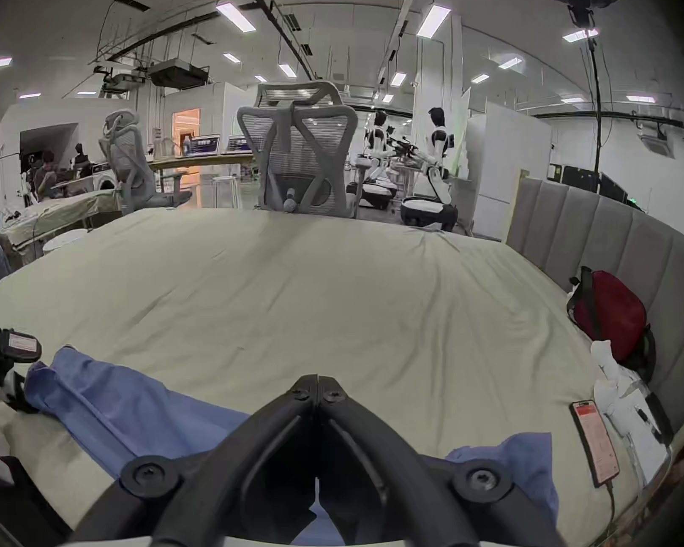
The z-distance from the camera to the point at (151, 303) is 36.2 centimetres.
The camera sees the point at (353, 348) at a depth of 35.2 centimetres.
From the lens, the point at (158, 95) is about 438.2 centimetres away.
The distance between the lens and the point at (520, 376) is 30.8 centimetres.
